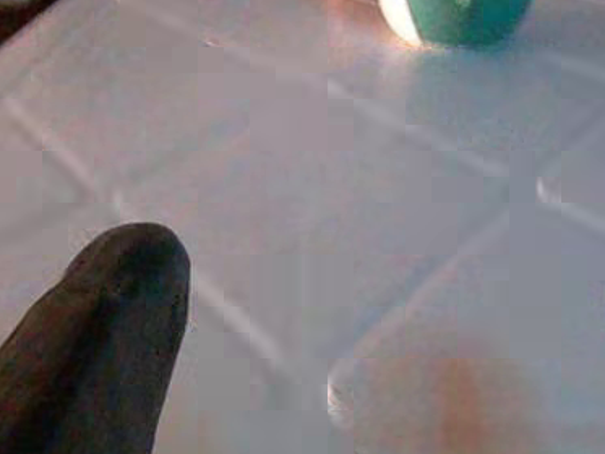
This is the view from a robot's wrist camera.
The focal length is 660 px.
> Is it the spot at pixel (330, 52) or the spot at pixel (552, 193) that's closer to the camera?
the spot at pixel (552, 193)
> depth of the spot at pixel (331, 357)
6.2 in
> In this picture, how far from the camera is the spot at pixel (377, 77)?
11.8 in
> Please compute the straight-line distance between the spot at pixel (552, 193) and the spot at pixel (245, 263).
4.0 in
